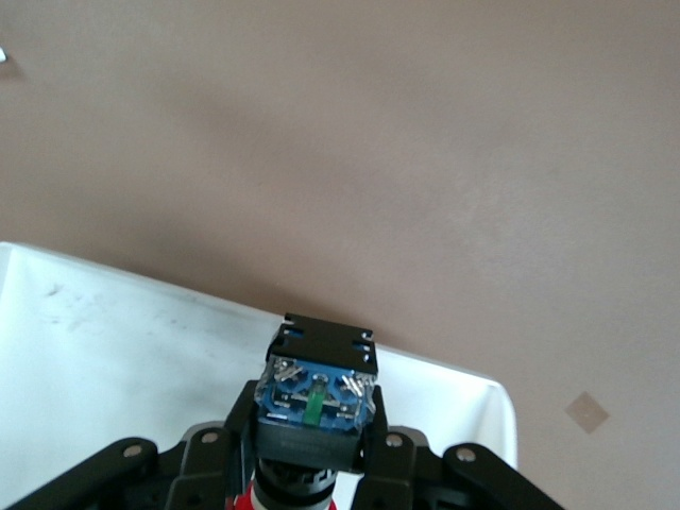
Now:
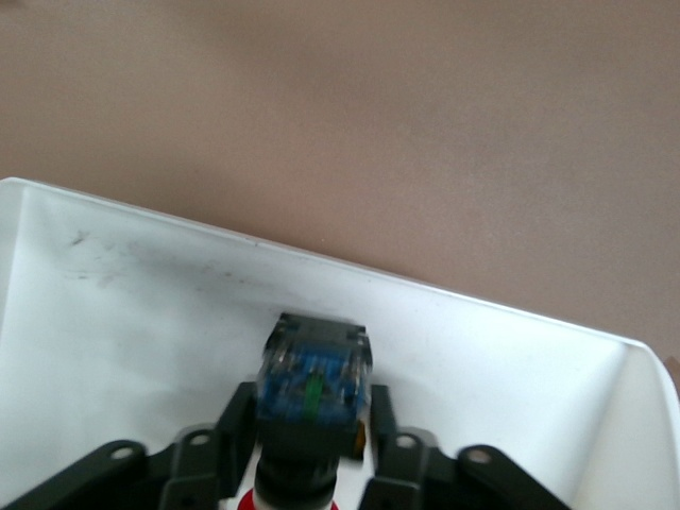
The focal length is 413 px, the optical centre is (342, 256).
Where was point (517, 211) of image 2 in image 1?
[448, 262]
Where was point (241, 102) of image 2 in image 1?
[208, 163]
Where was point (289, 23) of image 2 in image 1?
[251, 98]
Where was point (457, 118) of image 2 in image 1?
[394, 180]
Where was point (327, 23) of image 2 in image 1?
[283, 99]
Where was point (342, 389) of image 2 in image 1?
moved
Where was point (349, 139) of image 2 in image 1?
[301, 197]
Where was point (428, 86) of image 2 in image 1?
[369, 153]
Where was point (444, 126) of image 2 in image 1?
[383, 187]
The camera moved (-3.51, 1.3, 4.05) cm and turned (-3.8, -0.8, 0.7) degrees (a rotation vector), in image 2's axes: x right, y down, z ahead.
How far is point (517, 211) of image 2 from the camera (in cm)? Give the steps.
In image 1: (448, 262)
Lens distortion: small
With the camera's turn undone = (448, 262) rotated by (3.8, 0.8, -0.7) degrees = (454, 233)
Parallax in x = 454 − 517 = -63 px
Pixels from centre = 454 − 342 = 112 px
Depth = (focal length × move right − pixels from centre × move ahead) ÷ parallax = (413 × (-3.51) − 112 × 4.05) ÷ (-63) = (-1449.63 − 453.6) ÷ (-63) = -1903.23 ÷ (-63) = 30.2 cm
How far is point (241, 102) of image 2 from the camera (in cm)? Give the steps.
In image 1: (208, 163)
Lens distortion: small
With the camera's turn undone = (208, 163) rotated by (3.8, 0.8, -0.7) degrees = (211, 136)
Parallax in y = 136 − 102 = 34 px
Pixels from centre = 136 − 256 = -120 px
Depth = (focal length × move down − pixels from centre × move ahead) ÷ parallax = (413 × 1.3 − (-120) × 4.05) ÷ 34 = (536.9 − (-486)) ÷ 34 = 1022.9 ÷ 34 = 30.1 cm
